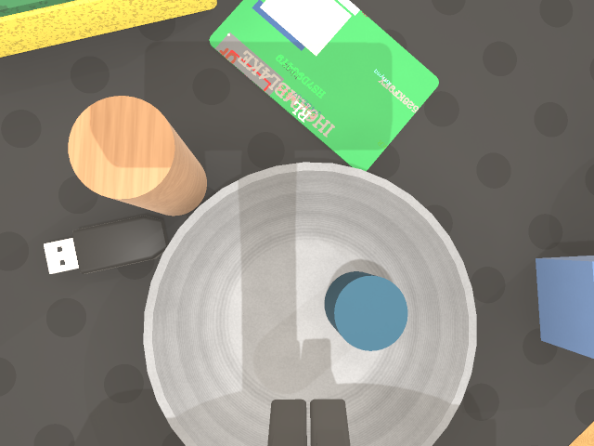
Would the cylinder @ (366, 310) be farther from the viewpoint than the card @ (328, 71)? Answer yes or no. No.
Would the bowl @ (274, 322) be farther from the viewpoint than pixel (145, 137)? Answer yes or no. Yes.
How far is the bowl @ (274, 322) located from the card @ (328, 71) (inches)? ~4.2 in
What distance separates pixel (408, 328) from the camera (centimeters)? 19.1 cm, roughly.
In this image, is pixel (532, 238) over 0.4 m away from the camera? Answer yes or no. No.
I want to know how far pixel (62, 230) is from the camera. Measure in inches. About 7.5 in.
